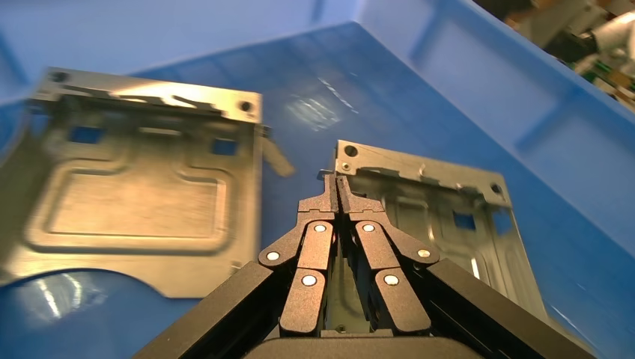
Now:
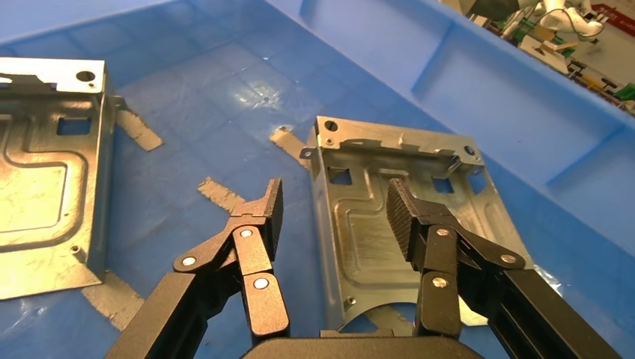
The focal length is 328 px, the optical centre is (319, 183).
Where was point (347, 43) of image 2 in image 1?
[454, 91]
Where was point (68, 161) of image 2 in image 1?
[220, 179]
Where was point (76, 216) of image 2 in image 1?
[229, 232]
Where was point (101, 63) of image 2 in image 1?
[258, 95]
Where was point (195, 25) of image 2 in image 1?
[317, 59]
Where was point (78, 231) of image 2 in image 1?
[232, 246]
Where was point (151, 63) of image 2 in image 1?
[280, 92]
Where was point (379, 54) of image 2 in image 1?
[486, 106]
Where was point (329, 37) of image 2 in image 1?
[437, 82]
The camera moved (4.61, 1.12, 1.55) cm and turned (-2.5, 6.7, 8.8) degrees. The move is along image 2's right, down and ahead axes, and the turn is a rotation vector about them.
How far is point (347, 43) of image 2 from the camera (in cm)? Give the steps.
Same point in image 1: (454, 91)
Lens distortion: small
Corrected for the turn = (454, 91) rotated by (2.5, -6.7, -8.8) degrees = (397, 63)
Parallax in x = 397 - 347 = 50 px
Pixels from centre = 397 - 319 = 78 px
Depth = (focal length * move right - pixels from centre * move ahead) / parallax = (328 * 4.61 - 78 * 1.55) / 50 = (1512.08 - 120.9) / 50 = 1391.18 / 50 = 27.8 cm
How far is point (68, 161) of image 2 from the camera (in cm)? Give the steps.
Same point in image 1: (220, 179)
Lens distortion: small
Corrected for the turn = (220, 179) rotated by (2.5, -6.7, -8.8) degrees = (176, 183)
Parallax in x = 176 - 68 = 108 px
Pixels from centre = 176 - 319 = -143 px
Depth = (focal length * move right - pixels from centre * move ahead) / parallax = (328 * 4.61 - (-143) * 1.55) / 108 = (1512.08 - (-221.65)) / 108 = 1733.73 / 108 = 16.1 cm
